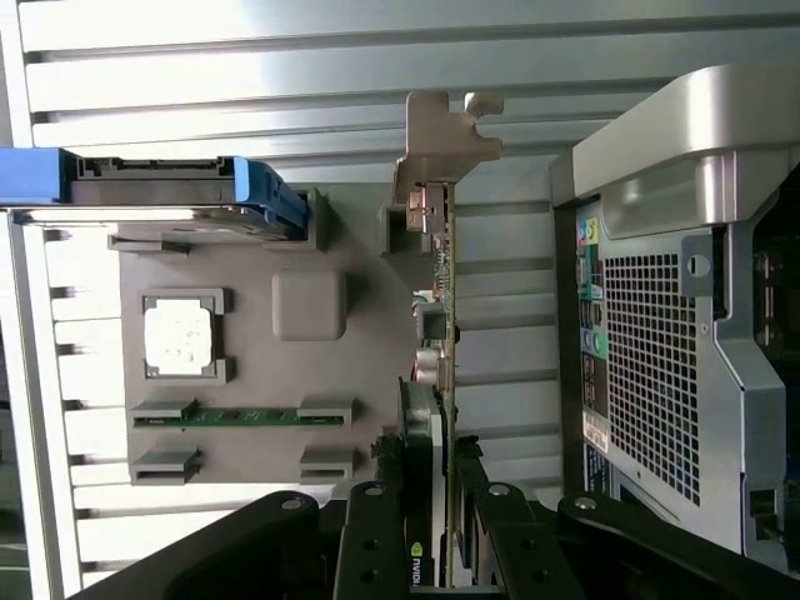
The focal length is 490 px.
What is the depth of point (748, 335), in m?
0.195
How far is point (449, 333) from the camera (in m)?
0.154
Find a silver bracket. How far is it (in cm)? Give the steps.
Position in the image: (444, 131)
Opposite edges: (405, 146), (501, 149)
Size in the image = sqrt((501 - 405)**2 + (149 - 146)**2) = 96 px
True size ~ 2.6 cm
Distance = focal length * true size / size in the image = 490 * 2.6 / 96 = 13.3 cm
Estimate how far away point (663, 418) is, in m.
0.238
